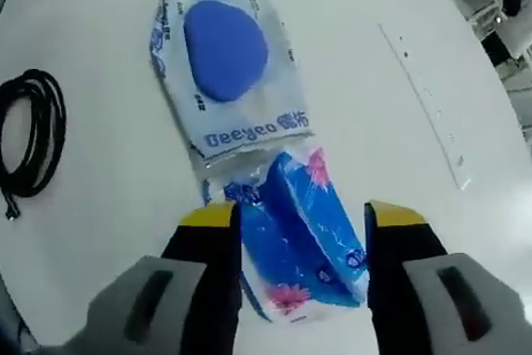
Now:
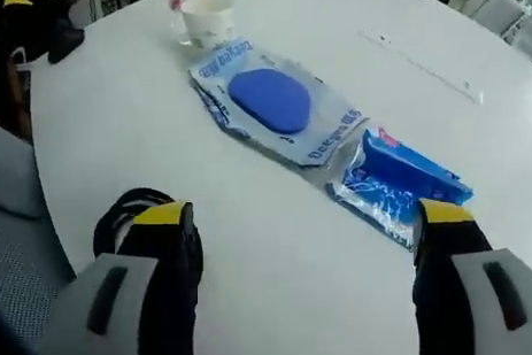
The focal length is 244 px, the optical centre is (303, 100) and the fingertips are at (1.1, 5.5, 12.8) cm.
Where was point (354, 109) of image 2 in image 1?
[304, 114]
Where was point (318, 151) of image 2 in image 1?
[219, 138]
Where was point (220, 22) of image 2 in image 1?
out of view
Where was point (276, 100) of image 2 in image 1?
[225, 51]
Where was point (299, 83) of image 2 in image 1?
[265, 45]
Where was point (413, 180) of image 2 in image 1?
[305, 242]
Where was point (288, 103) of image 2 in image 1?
[235, 62]
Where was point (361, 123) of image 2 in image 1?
[298, 135]
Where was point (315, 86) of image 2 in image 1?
[281, 60]
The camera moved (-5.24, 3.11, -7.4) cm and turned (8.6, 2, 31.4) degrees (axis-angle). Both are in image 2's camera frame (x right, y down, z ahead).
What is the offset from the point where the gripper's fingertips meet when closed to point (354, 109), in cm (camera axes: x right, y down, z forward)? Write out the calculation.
Same point in image 1: (304, 114)
Lens distortion: small
With the camera's turn undone = (304, 114) rotated by (-8.6, -2, -31.4) degrees = (313, 149)
Disparity in x = 313 - 354 = -41 px
Pixels from centre = 313 - 303 = 10 px
Depth = (focal length * move right - pixels from centre * move ahead) / disparity = (244 * (-5.24) - 10 * (-7.4)) / (-41) = (-1278.56 - (-74)) / (-41) = -1204.56 / (-41) = 29.4 cm
Right of the camera = (x - centre x) * depth / focal length = (354 - 303) * 29.4 / 244 = 6.1 cm
Down from the camera = (y - centre y) * depth / focal length = (109 - 100) * 29.4 / 244 = 1.1 cm
Offset = (right, down, depth) - fingertips = (6.1, 1.1, 29.4) - (1.1, 5.5, 12.8) = (5.0, -4.4, 16.6) cm
Between the fingers? no
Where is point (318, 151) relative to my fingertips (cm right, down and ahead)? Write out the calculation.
Same point in image 1: (219, 138)
Lens distortion: small
With the camera's turn undone = (219, 138) rotated by (-8.6, -2, -31.4) degrees = (250, 219)
Disparity in x = 250 - 318 = -68 px
Pixels from centre = 250 - 303 = -53 px
Depth = (focal length * move right - pixels from centre * move ahead) / disparity = (244 * (-5.24) - (-53) * (-7.4)) / (-68) = (-1278.56 - 392.2) / (-68) = -1670.76 / (-68) = 24.6 cm
Right of the camera = (x - centre x) * depth / focal length = (318 - 303) * 24.6 / 244 = 1.5 cm
Down from the camera = (y - centre y) * depth / focal length = (151 - 100) * 24.6 / 244 = 5.1 cm
Offset = (right, down, depth) - fingertips = (1.5, 5.1, 24.6) - (1.1, 5.5, 12.8) = (0.4, -0.4, 11.8) cm
Between the fingers? no
